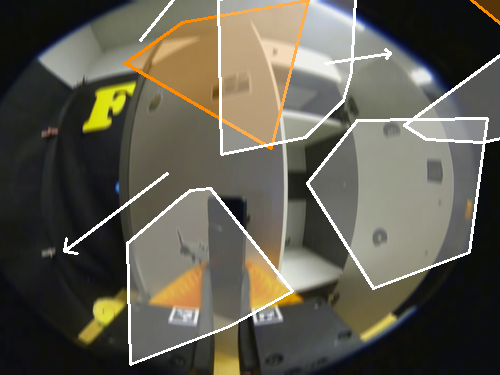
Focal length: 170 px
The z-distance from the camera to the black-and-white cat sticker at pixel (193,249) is 18.9 centimetres.
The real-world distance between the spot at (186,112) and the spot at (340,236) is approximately 49.9 centimetres.
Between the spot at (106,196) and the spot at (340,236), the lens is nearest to the spot at (340,236).
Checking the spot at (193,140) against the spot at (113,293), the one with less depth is the spot at (193,140).
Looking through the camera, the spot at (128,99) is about 53.1 centimetres away.
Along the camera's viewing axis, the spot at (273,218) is 14.7 centimetres out.
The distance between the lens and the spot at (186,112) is 18.9 centimetres.
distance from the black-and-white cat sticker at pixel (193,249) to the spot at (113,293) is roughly 92.7 centimetres
